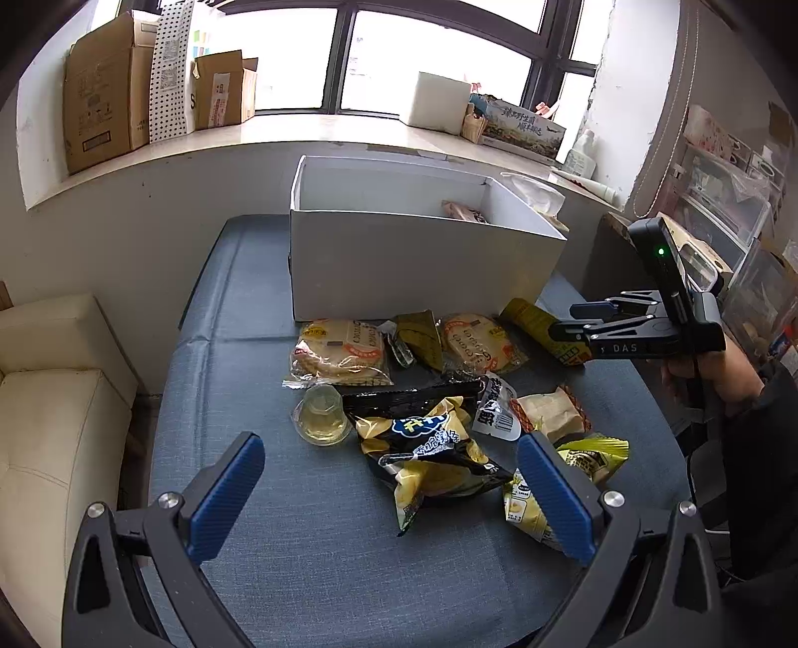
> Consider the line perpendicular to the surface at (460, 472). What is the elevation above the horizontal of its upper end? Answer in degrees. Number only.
42
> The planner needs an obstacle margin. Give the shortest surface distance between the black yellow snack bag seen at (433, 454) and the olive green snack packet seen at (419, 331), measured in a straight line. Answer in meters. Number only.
0.052
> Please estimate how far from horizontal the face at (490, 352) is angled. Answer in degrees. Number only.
5
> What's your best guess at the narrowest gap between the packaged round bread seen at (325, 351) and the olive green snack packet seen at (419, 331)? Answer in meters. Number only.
0.014
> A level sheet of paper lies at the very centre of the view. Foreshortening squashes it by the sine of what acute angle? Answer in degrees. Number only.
42
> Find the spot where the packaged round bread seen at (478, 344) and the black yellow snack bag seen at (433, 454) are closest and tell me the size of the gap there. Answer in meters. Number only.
0.059
